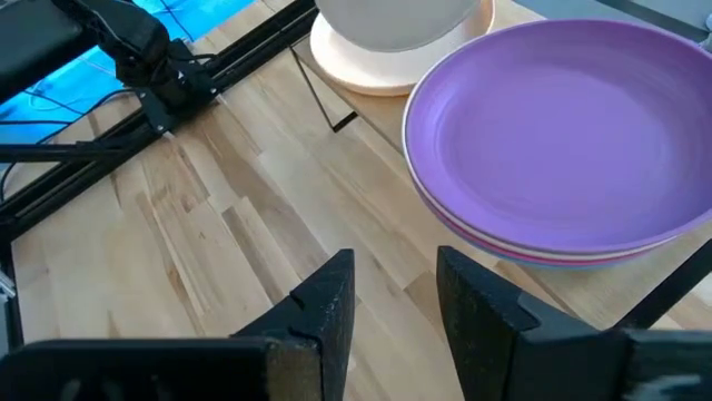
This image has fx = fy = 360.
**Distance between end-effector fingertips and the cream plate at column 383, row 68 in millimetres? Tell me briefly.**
That's about 303 millimeters.

